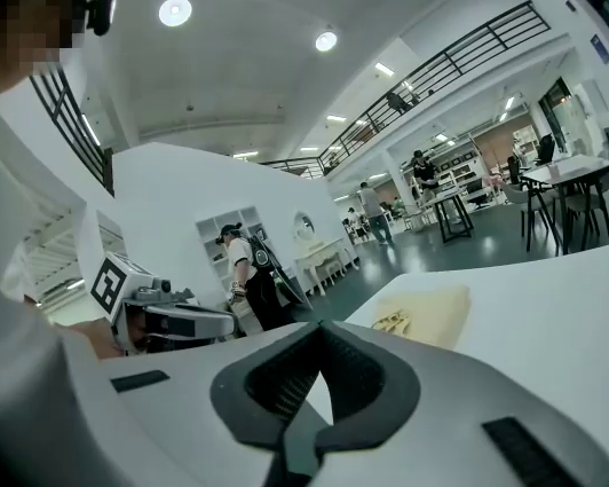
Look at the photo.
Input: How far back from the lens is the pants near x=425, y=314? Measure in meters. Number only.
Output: 0.39
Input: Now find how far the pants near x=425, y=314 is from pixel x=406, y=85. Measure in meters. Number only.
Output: 5.43
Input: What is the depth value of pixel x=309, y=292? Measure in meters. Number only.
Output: 3.29
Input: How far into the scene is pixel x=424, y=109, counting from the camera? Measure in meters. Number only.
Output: 2.80
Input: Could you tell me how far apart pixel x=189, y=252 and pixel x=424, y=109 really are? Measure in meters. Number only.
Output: 5.44
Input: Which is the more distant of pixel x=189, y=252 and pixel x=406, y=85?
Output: pixel x=406, y=85
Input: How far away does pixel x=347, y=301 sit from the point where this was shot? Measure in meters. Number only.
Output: 2.35
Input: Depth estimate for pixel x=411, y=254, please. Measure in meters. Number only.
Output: 2.75
